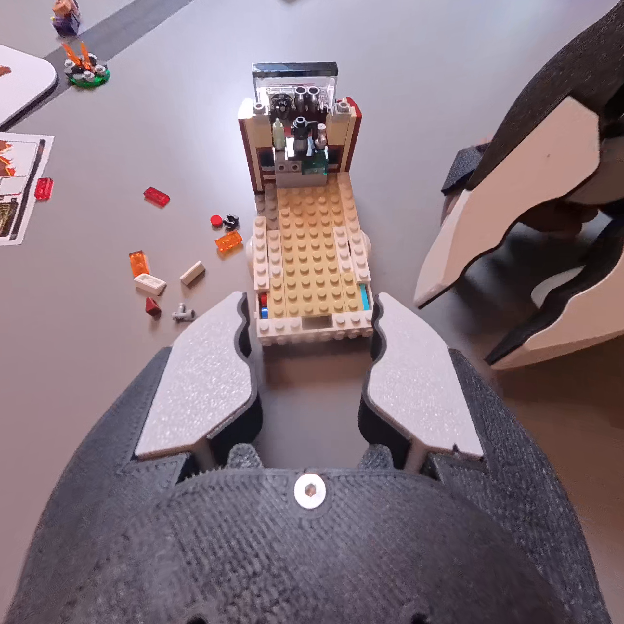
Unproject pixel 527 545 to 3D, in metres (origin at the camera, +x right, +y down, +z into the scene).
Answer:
(0.038, 0.041, 0.047)

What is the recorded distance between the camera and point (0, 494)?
4.78 inches

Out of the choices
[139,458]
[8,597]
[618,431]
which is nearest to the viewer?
[139,458]

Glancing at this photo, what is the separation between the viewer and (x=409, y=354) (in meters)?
0.088

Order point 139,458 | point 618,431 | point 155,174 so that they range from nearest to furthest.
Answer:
1. point 139,458
2. point 618,431
3. point 155,174

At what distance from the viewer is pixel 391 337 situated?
9.5 cm

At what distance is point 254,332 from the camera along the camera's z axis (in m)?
0.155

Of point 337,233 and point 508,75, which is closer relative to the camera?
point 337,233

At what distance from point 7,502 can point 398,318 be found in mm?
195

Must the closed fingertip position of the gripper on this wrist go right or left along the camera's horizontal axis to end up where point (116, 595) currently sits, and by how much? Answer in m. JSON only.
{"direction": "left", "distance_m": 0.028}

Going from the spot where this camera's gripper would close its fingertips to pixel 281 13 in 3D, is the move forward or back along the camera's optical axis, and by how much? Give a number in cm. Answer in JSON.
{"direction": "forward", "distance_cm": 13.1}

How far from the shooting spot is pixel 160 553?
0.138ft

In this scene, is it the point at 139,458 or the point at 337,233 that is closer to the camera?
the point at 139,458

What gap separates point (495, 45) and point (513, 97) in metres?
0.081

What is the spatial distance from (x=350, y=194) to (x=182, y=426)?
0.501 feet

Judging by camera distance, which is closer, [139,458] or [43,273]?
[139,458]

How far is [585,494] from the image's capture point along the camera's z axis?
0.133m

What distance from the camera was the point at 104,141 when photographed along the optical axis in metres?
0.201

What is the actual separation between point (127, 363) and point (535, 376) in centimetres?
23.4

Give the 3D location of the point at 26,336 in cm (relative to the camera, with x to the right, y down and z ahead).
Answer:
(-16.1, 1.4, 14.7)

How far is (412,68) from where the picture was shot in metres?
0.252

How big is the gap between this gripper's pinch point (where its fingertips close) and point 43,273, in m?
0.166

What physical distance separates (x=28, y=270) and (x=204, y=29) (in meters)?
0.280

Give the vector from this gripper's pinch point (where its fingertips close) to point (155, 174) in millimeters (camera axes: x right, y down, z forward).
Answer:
(-115, -92, 48)

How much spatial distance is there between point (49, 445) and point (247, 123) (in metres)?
0.190

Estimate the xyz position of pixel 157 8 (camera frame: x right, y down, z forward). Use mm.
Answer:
(-157, -309, 267)

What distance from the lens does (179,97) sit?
0.731 ft
